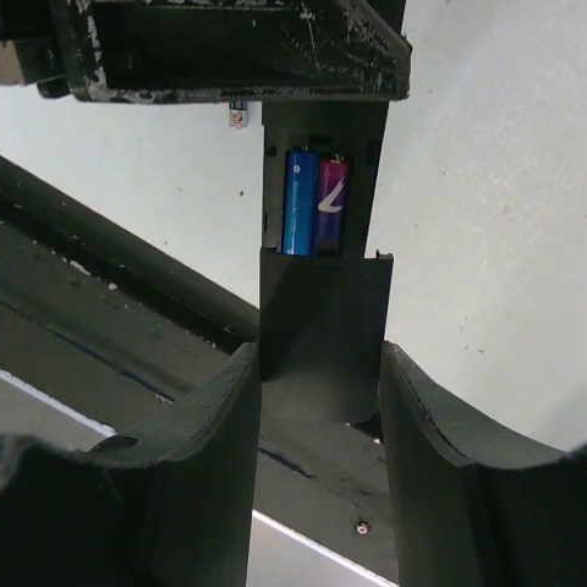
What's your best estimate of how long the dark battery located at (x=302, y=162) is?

about 2.9 cm

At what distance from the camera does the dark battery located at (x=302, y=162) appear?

about 13.6 cm

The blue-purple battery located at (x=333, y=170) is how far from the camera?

about 13.8 cm

